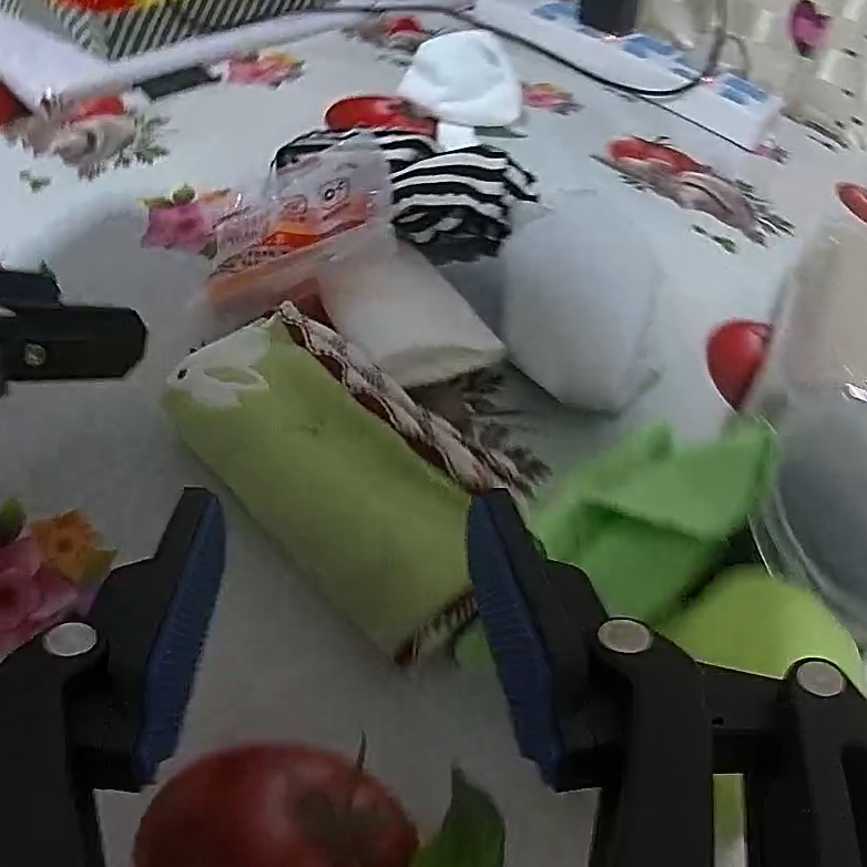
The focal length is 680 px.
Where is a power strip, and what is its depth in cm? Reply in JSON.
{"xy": [728, 104], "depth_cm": 39.1}
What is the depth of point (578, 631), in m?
0.08
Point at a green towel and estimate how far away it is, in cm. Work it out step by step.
Position in the image: (334, 485)
Endpoints: (270, 533), (382, 421)
Span in pixels = √((382 − 270)² + (533 − 421)²) = 158 px
Physical span ≈ 4.1 cm
Distance = focal length × physical span / span in pixels = 680 × 4.1 / 158 = 17.6 cm
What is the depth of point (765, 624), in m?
0.11
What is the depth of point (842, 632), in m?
0.10
